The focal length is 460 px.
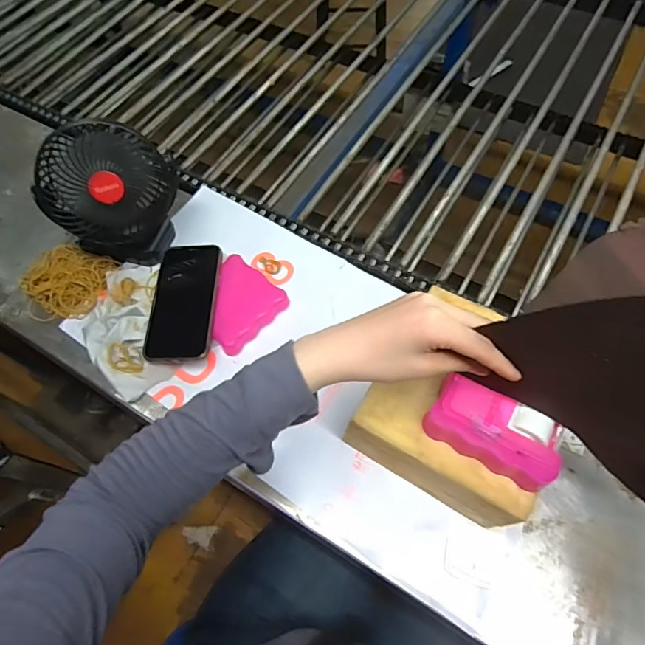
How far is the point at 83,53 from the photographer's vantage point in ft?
3.29

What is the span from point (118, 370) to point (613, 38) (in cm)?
100.7

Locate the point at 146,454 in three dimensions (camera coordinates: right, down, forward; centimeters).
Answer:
(-13.5, 10.1, 35.1)

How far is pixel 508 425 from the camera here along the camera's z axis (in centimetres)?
37.8

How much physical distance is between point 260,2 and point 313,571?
3.694ft

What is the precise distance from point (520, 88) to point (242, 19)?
625 millimetres

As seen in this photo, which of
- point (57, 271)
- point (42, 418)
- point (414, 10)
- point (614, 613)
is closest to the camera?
point (614, 613)

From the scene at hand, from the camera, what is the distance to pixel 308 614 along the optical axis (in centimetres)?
55.7

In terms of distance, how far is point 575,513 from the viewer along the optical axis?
0.46 meters

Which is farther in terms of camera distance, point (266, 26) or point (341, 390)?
point (266, 26)

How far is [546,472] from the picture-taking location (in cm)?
36.1

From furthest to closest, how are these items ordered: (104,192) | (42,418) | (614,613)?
(42,418)
(104,192)
(614,613)

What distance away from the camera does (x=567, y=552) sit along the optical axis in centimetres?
45.0

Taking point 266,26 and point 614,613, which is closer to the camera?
point 614,613

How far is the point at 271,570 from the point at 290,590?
0.03 meters

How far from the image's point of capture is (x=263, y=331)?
0.57 m

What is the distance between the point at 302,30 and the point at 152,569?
1.26 m

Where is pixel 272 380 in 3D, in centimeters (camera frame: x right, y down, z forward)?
(-3.8, 4.4, 34.7)

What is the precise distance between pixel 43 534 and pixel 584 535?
1.556ft

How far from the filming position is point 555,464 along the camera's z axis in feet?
1.18

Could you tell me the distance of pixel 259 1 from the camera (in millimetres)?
1025

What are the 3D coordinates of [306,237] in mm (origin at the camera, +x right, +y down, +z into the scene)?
(-23, -124, 670)

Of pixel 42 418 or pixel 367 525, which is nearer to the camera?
pixel 367 525
